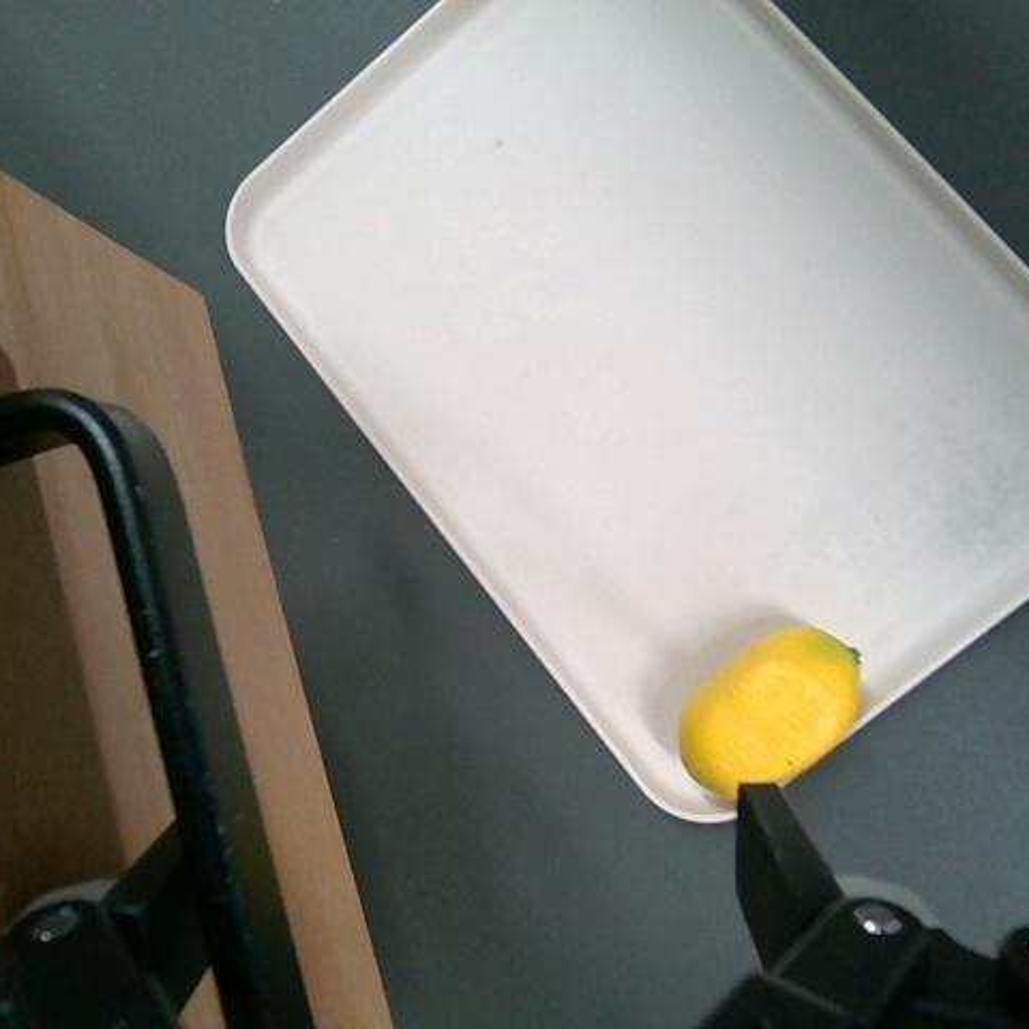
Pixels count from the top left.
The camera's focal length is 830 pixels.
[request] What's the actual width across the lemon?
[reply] About 0.049 meters
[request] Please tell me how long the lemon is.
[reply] About 0.082 meters
